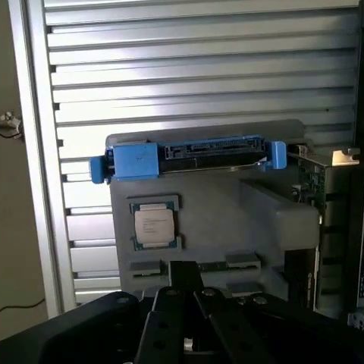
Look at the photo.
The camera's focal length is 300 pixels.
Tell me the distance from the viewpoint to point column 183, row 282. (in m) approximately 0.124 metres
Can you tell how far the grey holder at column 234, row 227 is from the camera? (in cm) approximately 34.1 centimetres
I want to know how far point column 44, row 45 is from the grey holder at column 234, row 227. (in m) approximately 0.285 metres
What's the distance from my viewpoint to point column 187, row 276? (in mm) approximately 131 millimetres
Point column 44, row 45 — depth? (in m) approximately 0.305 metres
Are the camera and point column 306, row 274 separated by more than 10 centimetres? yes
